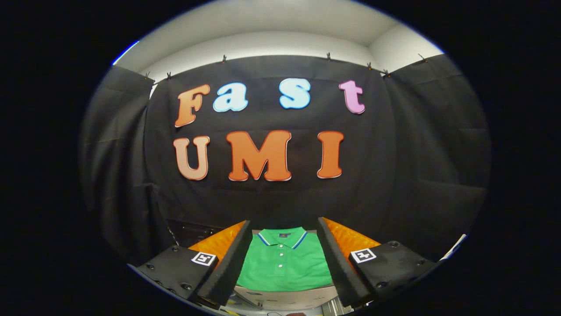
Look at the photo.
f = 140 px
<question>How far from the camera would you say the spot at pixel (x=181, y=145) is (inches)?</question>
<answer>31.2 in</answer>
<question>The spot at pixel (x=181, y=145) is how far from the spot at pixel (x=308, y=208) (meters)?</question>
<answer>1.018 m</answer>
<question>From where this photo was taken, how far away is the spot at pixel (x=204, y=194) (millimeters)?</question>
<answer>835 mm</answer>
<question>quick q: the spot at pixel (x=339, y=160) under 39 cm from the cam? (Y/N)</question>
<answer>N</answer>
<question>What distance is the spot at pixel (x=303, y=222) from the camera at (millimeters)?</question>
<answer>896 mm</answer>
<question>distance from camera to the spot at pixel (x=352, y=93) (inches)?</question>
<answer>33.2 in</answer>
